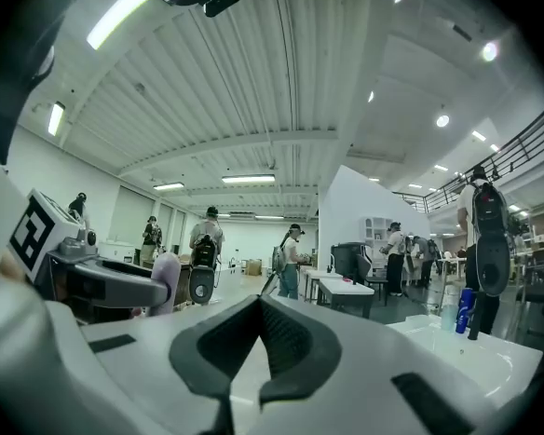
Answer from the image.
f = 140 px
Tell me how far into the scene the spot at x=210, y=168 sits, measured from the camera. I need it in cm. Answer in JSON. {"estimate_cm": 291.6}
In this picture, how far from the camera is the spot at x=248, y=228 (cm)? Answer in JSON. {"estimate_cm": 516.3}
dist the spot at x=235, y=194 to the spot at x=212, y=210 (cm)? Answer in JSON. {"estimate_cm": 206.5}
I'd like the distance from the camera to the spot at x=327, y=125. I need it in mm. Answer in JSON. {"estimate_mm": 1744}
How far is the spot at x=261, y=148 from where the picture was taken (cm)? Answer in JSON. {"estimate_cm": 232.1}
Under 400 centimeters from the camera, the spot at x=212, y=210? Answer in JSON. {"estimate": true}
